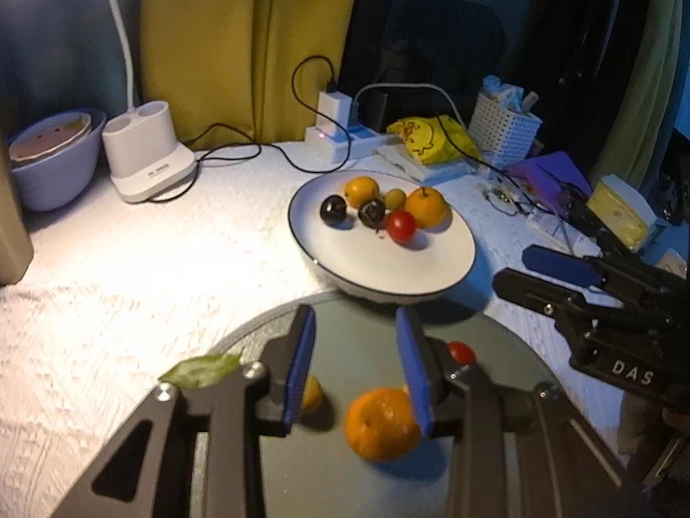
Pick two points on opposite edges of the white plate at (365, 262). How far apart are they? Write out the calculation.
Actual size ≈ 16.9 cm
Edge pixels: (288, 210), (473, 265)
Size in the image = √((473 − 288)² + (265 − 210)²) = 193 px
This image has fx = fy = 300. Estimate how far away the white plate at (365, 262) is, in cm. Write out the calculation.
Distance from the camera = focal length × actual size / size in the image = 300 × 16.9 / 193 = 26.3 cm
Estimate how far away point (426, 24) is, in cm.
44.9
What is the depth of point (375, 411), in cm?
13.8
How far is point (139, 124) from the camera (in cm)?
25.1
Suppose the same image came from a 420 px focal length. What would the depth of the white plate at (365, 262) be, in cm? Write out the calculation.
Distance from the camera = focal length × actual size / size in the image = 420 × 16.9 / 193 = 36.8 cm
